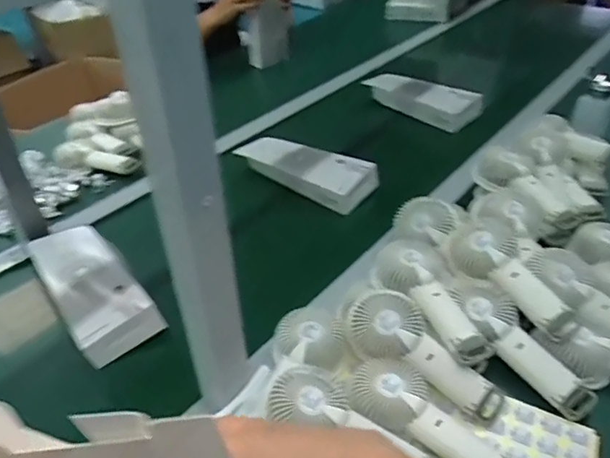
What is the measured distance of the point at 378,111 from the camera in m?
1.138

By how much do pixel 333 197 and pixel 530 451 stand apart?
0.451 metres

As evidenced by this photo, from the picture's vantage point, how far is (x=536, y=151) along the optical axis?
79.2 cm

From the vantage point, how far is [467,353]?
0.537 metres

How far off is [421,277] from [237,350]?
0.766 ft

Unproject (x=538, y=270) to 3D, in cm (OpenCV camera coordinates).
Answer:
(27.7, 4.9, 60.9)

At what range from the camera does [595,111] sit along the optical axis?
92.2 centimetres

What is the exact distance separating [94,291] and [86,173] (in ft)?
0.994

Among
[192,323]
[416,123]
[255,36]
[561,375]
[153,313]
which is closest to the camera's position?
[192,323]

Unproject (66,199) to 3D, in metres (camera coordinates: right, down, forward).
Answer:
(-0.414, -0.052, 0.852)

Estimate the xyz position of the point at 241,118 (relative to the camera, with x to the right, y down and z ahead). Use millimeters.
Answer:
(-189, -326, 1476)

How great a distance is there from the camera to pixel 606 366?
55.1 cm

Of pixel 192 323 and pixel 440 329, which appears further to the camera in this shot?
pixel 440 329

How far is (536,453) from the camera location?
19.78 inches

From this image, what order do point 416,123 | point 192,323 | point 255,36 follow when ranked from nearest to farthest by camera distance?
1. point 192,323
2. point 416,123
3. point 255,36

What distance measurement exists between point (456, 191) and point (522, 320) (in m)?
0.328

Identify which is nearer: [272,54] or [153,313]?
[153,313]

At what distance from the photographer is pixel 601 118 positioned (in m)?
0.943

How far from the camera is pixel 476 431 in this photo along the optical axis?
516mm

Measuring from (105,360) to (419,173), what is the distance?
32.91 inches

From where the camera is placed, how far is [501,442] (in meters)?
0.506

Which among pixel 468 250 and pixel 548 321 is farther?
pixel 468 250

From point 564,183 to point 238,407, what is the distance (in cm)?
59.3
